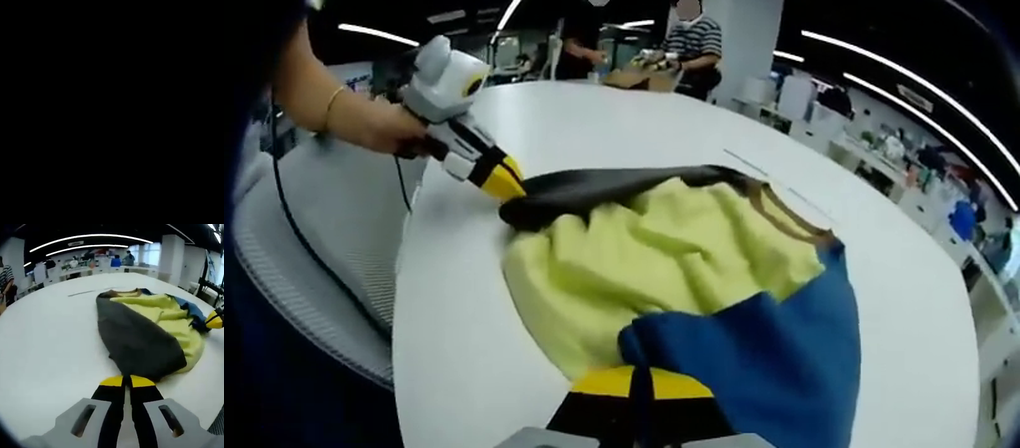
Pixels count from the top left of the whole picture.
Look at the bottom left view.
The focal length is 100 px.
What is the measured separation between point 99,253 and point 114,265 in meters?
3.204

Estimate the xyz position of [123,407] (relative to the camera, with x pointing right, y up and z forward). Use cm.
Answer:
(1.1, -8.9, 9.8)

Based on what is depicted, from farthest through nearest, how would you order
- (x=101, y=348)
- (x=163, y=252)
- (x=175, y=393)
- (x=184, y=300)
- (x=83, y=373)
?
1. (x=163, y=252)
2. (x=184, y=300)
3. (x=101, y=348)
4. (x=83, y=373)
5. (x=175, y=393)

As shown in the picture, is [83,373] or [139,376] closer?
[139,376]

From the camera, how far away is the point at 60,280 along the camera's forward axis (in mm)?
1802

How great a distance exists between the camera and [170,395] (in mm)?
98

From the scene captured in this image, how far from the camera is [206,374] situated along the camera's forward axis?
0.102 meters

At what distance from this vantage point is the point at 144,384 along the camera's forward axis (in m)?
0.086

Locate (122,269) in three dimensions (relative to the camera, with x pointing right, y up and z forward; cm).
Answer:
(21.5, 167.1, 205.6)

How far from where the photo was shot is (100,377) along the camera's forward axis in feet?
0.438

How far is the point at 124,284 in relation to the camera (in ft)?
1.628

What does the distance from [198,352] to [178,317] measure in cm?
12.3

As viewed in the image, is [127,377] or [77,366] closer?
[127,377]

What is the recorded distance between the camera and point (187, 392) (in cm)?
9.3

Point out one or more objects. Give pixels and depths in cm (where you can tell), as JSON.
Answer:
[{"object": "garment", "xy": [150, 329]}, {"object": "white table", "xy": [43, 345], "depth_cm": 18.3}]

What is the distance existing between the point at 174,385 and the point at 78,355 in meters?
0.160

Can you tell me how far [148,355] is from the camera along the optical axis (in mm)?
132

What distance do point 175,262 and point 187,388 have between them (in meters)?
4.386
